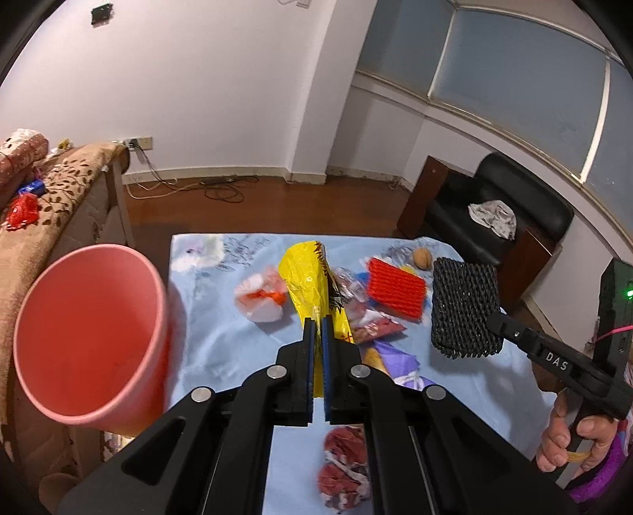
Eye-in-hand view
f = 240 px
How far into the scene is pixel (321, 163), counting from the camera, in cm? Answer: Roughly 172.0 cm.
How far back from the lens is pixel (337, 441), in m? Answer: Looks like 0.159 m.
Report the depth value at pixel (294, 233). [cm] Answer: It's 131.4 cm away.
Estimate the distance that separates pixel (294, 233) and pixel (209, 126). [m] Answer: I get 0.924 m.
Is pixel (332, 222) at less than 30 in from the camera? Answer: no
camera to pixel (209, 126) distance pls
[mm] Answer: The camera is 1301 mm from pixel (209, 126).
